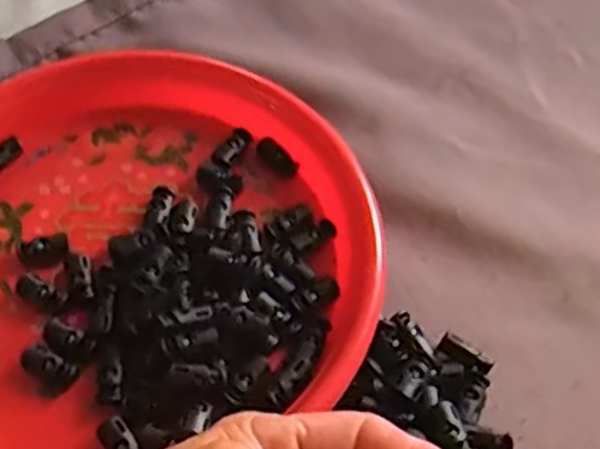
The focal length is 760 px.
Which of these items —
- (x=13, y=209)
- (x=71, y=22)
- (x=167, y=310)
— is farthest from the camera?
(x=71, y=22)

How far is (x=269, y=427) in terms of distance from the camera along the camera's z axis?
234 millimetres

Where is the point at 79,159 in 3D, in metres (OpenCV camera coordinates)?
(-0.127, -0.038, 0.438)

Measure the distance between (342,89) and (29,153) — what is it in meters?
0.189

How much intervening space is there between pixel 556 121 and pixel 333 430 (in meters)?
0.299

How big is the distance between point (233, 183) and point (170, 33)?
0.406 ft

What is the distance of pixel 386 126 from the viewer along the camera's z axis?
45.6cm

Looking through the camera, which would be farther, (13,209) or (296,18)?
(296,18)

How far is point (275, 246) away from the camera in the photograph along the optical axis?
404 mm

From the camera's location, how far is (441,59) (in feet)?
1.593

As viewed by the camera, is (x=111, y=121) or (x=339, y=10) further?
(x=339, y=10)

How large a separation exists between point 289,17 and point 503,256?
7.98 inches

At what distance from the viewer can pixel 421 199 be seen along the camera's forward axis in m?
0.433

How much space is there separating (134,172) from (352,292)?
0.147m

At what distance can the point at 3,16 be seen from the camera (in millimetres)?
507

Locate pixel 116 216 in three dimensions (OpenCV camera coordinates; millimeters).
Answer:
(-102, -4, 422)

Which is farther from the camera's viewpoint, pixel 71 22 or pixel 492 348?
pixel 71 22

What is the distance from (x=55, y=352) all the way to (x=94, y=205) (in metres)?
0.090

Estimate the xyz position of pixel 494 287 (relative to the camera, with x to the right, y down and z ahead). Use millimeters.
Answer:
(103, 34, 411)

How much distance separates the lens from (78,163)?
436 millimetres

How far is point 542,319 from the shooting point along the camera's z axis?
40.3 centimetres

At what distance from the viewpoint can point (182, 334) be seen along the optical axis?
36.5cm

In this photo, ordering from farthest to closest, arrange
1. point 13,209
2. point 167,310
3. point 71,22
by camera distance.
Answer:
point 71,22 > point 13,209 > point 167,310
